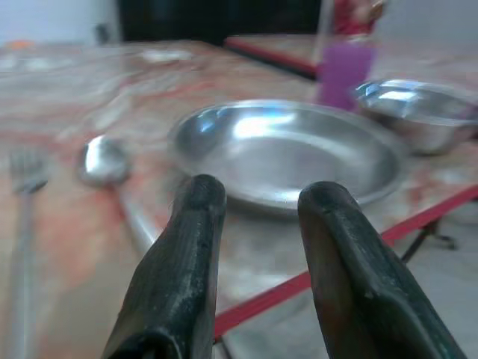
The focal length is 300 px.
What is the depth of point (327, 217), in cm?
7.8
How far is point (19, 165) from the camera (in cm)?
26.2
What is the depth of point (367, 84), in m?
0.373
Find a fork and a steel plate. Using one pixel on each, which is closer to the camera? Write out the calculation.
Fork: pixel (25, 218), depth ≈ 20.8 cm
Steel plate: pixel (287, 153), depth ≈ 29.9 cm
Depths: 20.8 < 29.9
Answer: fork
